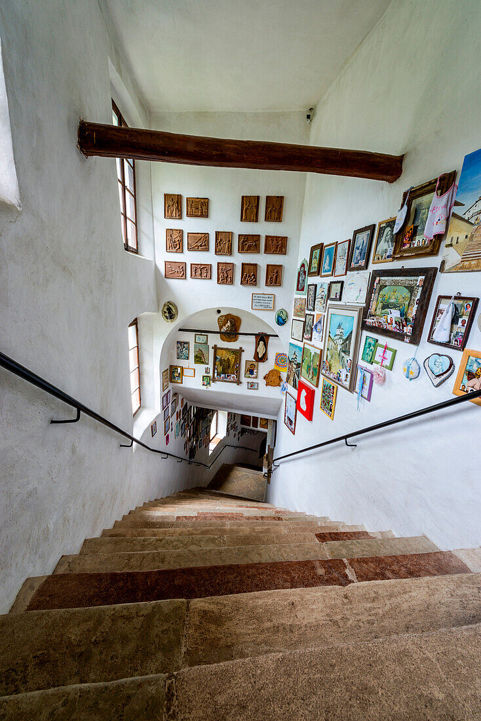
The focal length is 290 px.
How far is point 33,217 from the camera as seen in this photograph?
150cm

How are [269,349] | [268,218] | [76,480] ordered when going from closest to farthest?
[76,480]
[268,218]
[269,349]

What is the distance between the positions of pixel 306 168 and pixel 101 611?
291cm

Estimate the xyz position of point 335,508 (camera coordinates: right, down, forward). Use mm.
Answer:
(924, 1448, 2805)

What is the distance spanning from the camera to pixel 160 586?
3.96ft

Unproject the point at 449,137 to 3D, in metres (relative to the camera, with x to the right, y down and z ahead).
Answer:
(1.17, -1.25, 1.61)

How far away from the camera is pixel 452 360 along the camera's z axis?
1.54 metres

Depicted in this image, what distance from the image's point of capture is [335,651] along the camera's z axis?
67cm

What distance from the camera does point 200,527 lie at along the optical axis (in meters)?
2.31

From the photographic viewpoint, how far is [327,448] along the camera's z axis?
3.06 meters

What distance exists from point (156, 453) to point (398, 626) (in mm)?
4245

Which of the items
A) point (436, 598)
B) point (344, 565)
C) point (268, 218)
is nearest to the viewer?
point (436, 598)

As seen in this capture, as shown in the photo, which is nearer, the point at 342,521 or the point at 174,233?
the point at 342,521

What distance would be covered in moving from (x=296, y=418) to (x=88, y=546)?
2.95m

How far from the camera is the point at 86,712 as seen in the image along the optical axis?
57 cm

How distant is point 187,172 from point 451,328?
155 inches

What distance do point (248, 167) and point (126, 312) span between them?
189cm

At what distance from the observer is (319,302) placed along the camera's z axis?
3305 mm

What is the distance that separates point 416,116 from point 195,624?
9.47ft

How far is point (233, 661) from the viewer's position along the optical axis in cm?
64

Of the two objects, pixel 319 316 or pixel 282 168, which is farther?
pixel 319 316

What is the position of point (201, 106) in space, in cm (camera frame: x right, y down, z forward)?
(-51, -331, 375)

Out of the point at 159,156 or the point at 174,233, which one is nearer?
the point at 159,156
